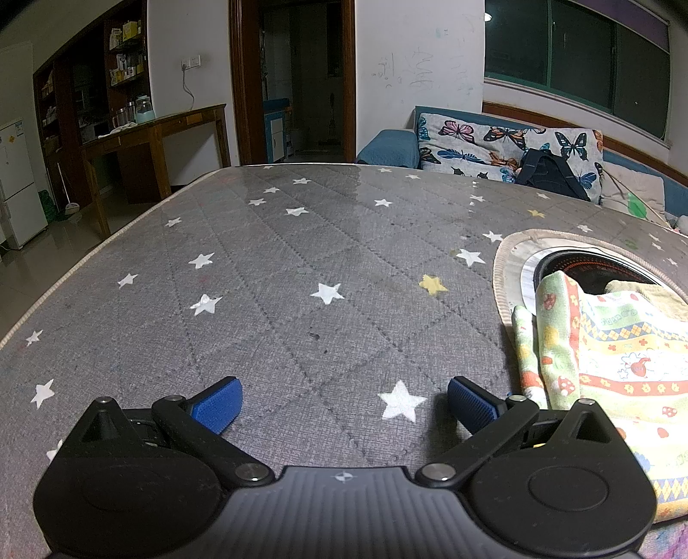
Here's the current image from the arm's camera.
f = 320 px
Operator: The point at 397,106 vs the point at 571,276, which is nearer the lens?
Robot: The point at 571,276.
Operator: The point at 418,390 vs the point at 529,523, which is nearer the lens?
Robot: The point at 529,523.
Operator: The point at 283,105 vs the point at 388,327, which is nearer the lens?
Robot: The point at 388,327.
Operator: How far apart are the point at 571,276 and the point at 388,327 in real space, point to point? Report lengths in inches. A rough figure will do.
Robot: Approximately 8 inches.
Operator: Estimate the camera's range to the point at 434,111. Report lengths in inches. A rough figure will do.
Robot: Approximately 60 inches.
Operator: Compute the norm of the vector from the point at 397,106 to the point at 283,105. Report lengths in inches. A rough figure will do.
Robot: Approximately 69 inches.
